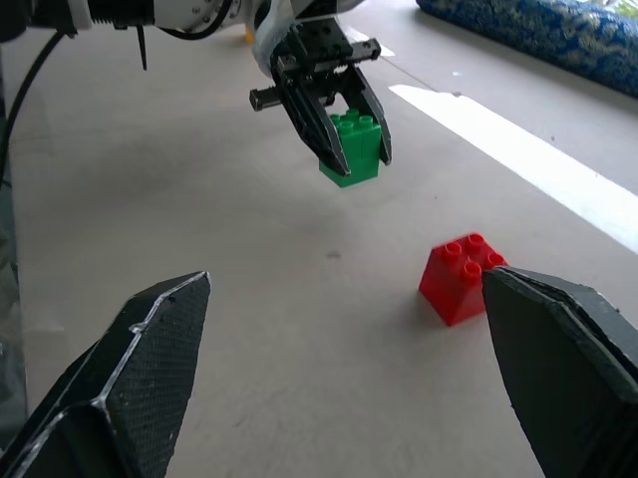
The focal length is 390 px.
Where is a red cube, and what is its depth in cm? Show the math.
Position in the image: (457, 263)
Edge pixels: (430, 302), (494, 251)
Span in the image = √((494 - 430)² + (302 - 251)²) = 82 px
Physical span ≈ 4.5 cm
Distance from the camera = focal length · physical span / span in the image = 390 · 4.5 / 82 = 21.4 cm
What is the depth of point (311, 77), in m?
0.254
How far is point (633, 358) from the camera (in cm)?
5.8
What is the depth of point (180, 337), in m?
0.082
